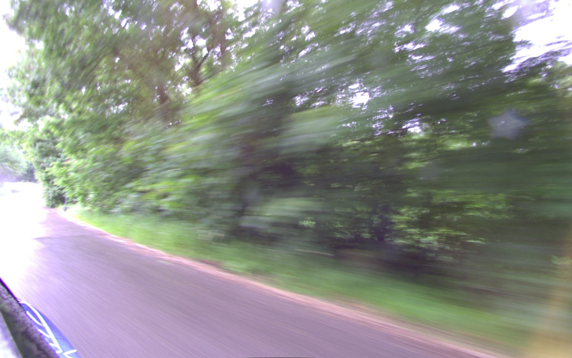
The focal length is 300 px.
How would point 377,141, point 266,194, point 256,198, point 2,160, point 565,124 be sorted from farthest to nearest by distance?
point 2,160, point 377,141, point 256,198, point 266,194, point 565,124

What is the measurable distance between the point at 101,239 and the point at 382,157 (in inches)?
346

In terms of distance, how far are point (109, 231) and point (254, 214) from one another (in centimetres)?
741

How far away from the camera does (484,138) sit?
158 inches

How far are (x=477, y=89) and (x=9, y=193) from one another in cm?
6174

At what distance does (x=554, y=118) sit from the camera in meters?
3.57

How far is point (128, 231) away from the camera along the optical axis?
31.0 feet

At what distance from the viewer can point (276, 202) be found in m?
5.12

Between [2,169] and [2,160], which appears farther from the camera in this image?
[2,169]

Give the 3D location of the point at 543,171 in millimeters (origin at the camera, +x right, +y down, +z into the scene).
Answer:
(2460, -56, 2787)

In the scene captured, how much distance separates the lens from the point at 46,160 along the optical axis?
20732mm

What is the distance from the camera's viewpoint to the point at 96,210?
1347cm

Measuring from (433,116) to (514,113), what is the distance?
40.6 inches

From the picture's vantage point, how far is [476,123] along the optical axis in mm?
4214

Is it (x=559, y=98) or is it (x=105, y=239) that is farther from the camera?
(x=105, y=239)

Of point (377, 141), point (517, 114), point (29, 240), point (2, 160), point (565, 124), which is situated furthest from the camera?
point (2, 160)

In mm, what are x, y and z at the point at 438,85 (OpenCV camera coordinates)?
(1433, -818, 2714)

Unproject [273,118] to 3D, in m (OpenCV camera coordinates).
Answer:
(-0.12, -0.82, 4.24)

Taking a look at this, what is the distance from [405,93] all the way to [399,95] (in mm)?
134

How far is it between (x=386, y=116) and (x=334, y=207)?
1.28m

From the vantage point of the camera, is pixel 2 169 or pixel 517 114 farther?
pixel 2 169

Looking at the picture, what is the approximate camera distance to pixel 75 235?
9.77 m

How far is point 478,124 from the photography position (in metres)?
4.18
